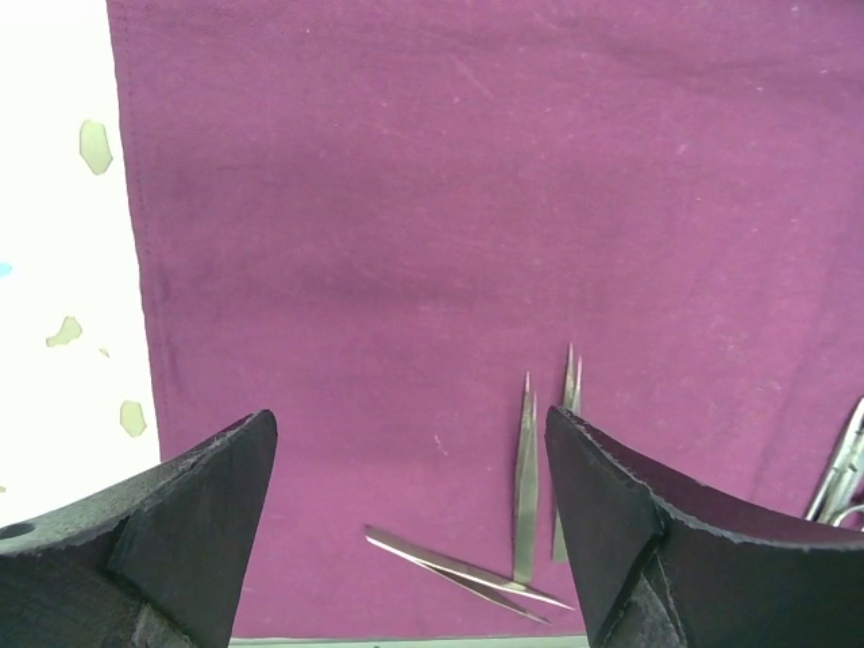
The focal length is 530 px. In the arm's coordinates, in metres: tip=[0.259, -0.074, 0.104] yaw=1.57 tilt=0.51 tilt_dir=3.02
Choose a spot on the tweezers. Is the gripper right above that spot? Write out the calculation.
Tweezers: at (469, 577)
Spot straight below the gripper: (405, 315)
Offset right in the picture ≈ 0.033 m
Offset up in the picture ≈ -0.150 m
Picture right, in the arm's axes = (cos(yaw), sin(yaw)) = (cos(1.57), sin(1.57)) = (0.001, 1.000)
Picture up, in the arm's axes = (-sin(yaw), cos(yaw)) = (-1.000, 0.001)
Move = offset right * picture right + offset up * picture up = 0.033 * (0.001, 1.000) + (-0.150) * (-1.000, 0.001) = (0.150, 0.033) m
New position = tip + move = (0.259, -0.074) + (0.150, 0.033) = (0.409, -0.041) m
Distance to move = sqrt(0.150^2 + 0.033^2) = 0.154 m
Lined up (within 0.02 m)? 0.154 >= 0.02, so no
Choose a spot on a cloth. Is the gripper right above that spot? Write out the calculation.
Cloth: at (394, 199)
Spot straight below the gripper: (405, 315)
Offset right in the picture ≈ -0.003 m
Offset up in the picture ≈ 0.051 m
Picture right, in the arm's axes = (cos(yaw), sin(yaw)) = (cos(1.57), sin(1.57)) = (0.001, 1.000)
Picture up, in the arm's axes = (-sin(yaw), cos(yaw)) = (-1.000, 0.001)
Move = offset right * picture right + offset up * picture up = -0.003 * (0.001, 1.000) + 0.051 * (-1.000, 0.001) = (-0.051, -0.003) m
New position = tip + move = (0.259, -0.074) + (-0.051, -0.003) = (0.208, -0.077) m
Distance to move = sqrt((-0.051)^2 + (-0.003)^2) = 0.051 m
Lined up (within 0.02 m)? 0.051 >= 0.02, so no
